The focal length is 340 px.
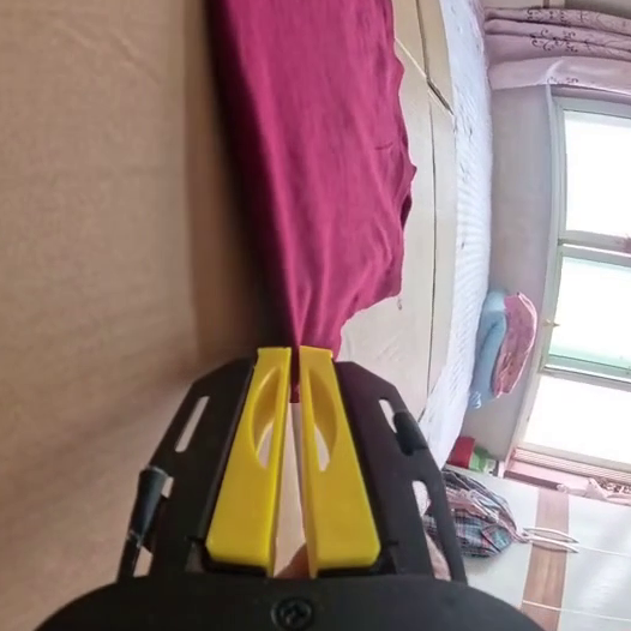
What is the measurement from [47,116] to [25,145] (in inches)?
0.84

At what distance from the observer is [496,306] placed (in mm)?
2657

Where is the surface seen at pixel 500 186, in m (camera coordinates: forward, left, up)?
(2.902, -1.790, 1.271)

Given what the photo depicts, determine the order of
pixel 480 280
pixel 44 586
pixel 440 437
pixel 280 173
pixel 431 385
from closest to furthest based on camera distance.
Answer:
pixel 44 586 < pixel 280 173 < pixel 431 385 < pixel 440 437 < pixel 480 280

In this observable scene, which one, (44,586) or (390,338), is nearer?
(44,586)

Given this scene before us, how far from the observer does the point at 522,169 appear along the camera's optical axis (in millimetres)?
2761

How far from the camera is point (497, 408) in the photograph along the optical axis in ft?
11.192

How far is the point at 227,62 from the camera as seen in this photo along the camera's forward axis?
21.4 centimetres

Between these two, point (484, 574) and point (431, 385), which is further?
point (484, 574)

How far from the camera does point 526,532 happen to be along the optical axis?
7.443 feet

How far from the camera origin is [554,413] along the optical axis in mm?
3260

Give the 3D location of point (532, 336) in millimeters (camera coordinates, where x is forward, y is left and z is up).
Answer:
(2566, -1859, -139)

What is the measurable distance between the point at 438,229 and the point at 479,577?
8.818 ft

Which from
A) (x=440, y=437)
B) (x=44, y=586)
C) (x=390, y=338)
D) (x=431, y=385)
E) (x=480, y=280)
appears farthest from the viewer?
(x=480, y=280)

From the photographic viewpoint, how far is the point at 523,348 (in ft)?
8.527

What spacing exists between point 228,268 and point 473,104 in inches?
88.02

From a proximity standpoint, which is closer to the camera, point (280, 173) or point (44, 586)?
point (44, 586)

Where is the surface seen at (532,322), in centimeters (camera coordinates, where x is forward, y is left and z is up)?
(255.2, -184.3, -1.7)

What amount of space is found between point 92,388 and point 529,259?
364.0 cm

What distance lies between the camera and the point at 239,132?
23.5 centimetres

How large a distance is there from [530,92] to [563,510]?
399.6 centimetres

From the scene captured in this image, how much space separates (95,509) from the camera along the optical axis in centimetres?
16.8

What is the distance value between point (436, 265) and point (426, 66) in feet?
1.869
